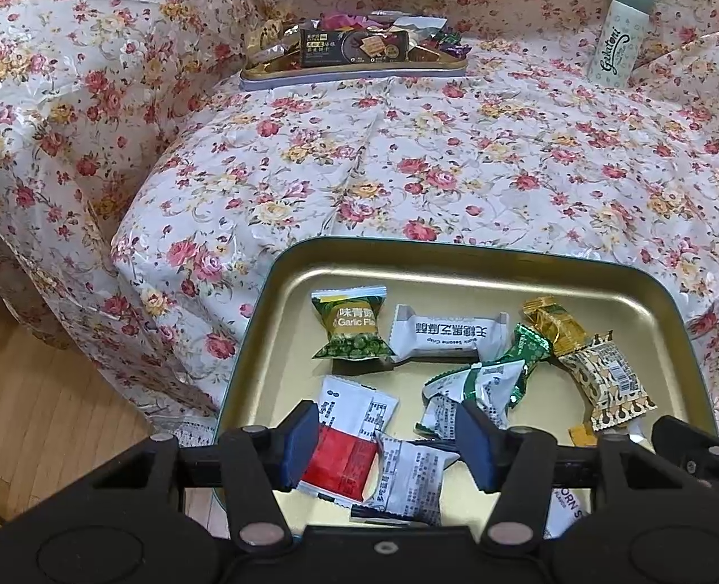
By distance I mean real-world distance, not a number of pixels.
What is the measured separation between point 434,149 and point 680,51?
0.481m

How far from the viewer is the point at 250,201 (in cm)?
36.0

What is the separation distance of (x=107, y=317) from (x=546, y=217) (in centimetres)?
46.0

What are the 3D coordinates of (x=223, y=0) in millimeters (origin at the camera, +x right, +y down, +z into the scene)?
(-211, -438, 498)

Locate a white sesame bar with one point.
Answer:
(449, 332)

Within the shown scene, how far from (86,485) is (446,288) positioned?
0.284m

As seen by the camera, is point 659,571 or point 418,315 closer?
point 659,571

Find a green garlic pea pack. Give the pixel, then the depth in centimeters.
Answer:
(351,323), 27.0 centimeters

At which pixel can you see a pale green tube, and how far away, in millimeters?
(620, 31), 450 millimeters

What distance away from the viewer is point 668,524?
48 millimetres

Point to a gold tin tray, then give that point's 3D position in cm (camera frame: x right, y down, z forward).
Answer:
(661, 305), at (24.1, 0.8, 27.4)

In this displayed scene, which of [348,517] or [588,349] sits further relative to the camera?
[588,349]

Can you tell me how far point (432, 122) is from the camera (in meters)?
0.439

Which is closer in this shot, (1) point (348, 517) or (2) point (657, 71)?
(1) point (348, 517)

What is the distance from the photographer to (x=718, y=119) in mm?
391

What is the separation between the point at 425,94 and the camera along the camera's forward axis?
0.484 m

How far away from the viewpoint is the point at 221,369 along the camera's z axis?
36.7 cm

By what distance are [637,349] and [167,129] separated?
0.585 m

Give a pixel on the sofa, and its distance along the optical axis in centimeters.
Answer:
[497, 170], 38.1 centimeters

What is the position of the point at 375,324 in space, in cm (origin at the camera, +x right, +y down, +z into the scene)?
(1.1, 2.1, 27.6)

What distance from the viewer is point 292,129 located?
0.430m

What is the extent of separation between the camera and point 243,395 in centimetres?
25.9
